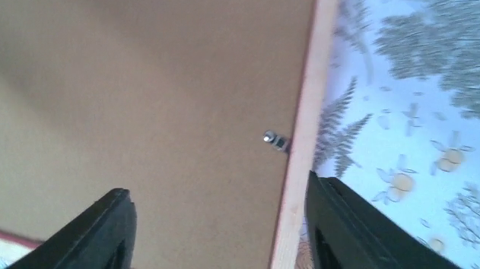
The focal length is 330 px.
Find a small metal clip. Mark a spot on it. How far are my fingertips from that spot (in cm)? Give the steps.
Where the fingertips would meet: at (219, 205), depth ≈ 9.5 cm
Small metal clip: at (279, 141), depth ≈ 22.6 cm
Ahead = object depth - fingertip depth = 22.6 - 9.5 = 13.1 cm
Right of the fingertips ≈ 4.4 cm
Down from the fingertips ≈ 0.2 cm
Total distance = √(ahead² + right² + down²) = √(13.1² + 4.4² + 0.2²) = 13.8 cm
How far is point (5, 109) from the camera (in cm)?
27.4
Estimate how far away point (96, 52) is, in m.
0.267
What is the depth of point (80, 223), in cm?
6.8
